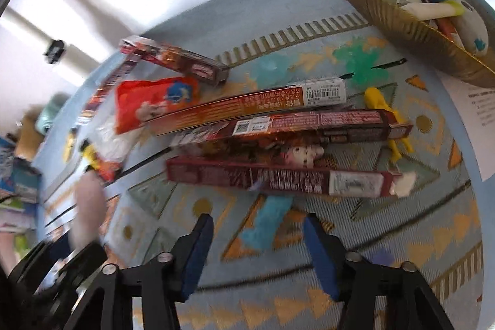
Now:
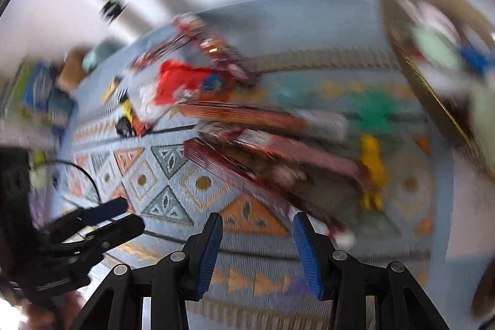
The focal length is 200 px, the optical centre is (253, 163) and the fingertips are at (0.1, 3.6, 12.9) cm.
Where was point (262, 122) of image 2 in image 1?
[252, 108]
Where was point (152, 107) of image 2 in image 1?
[117, 141]
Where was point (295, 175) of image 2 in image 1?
[312, 152]
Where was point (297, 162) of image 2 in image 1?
[314, 132]
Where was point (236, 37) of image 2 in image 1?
[192, 45]
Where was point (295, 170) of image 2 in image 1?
[311, 147]
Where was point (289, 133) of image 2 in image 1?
[288, 110]
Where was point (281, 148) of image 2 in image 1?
[289, 124]
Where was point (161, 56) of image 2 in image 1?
[114, 84]
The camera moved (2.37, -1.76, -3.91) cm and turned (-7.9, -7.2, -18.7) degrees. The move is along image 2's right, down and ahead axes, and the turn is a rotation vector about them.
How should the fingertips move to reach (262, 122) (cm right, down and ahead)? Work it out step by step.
Same point in image 1: (252, 108)
Lens distortion: small
Corrected for the turn = (252, 108) rotated by (7.9, 7.2, 18.7) degrees = (301, 83)
Disparity in x = 301 - 262 = 39 px
Pixels from centre = 301 - 253 = 48 px
Depth = (focal length * move right - pixels from centre * move ahead) / disparity = (200 * 2.37 - 48 * (-3.91)) / 39 = (474 - (-187.68)) / 39 = 661.68 / 39 = 17.0 cm
Right of the camera = (x - centre x) * depth / focal length = (262 - 253) * 17.0 / 200 = 0.8 cm
Down from the camera = (y - centre y) * depth / focal length = (122 - 163) * 17.0 / 200 = -3.5 cm
From the fingertips = (right, down, depth) - fingertips = (0.8, -3.5, 17.0) - (0.1, 3.6, 12.9) = (0.7, -7.1, 4.1) cm
Between the fingers? no
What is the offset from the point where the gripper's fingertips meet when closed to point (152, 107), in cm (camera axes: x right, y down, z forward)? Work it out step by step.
Same point in image 1: (117, 141)
Lens distortion: too large to triangulate
Depth by eye ~ 22.0 cm
Right of the camera ~ -12.6 cm
Down from the camera ~ -7.0 cm
From the fingertips = (right, down, depth) - fingertips = (-12.6, -7.0, 22.0) - (0.1, 3.6, 12.9) = (-12.7, -10.6, 9.1) cm
Between the fingers? no
